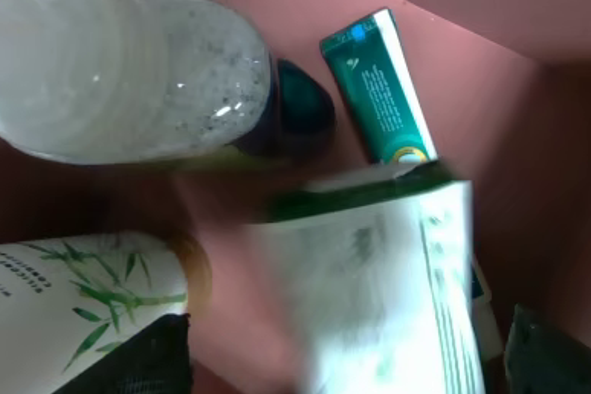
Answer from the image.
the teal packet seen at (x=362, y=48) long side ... 6.2 centimeters
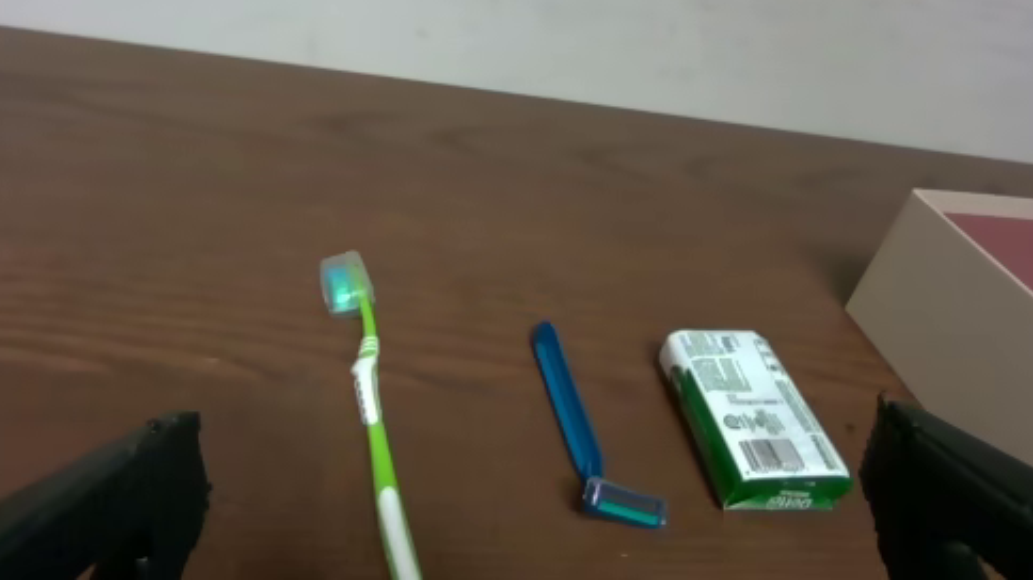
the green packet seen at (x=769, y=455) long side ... 8.7 centimeters
